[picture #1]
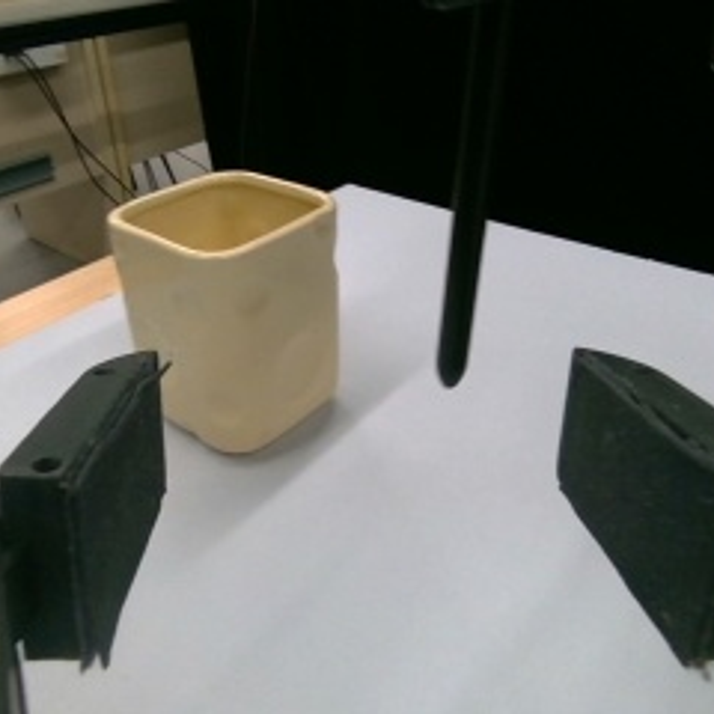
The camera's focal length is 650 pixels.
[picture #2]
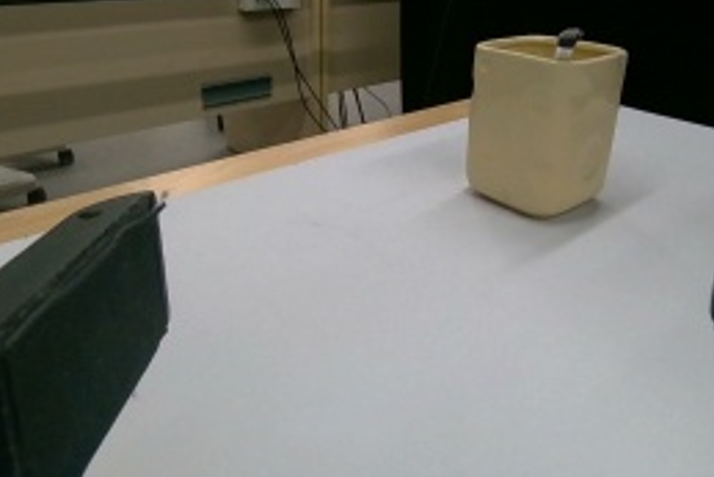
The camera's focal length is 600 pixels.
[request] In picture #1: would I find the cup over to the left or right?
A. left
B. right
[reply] A.
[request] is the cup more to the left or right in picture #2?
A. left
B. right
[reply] B.
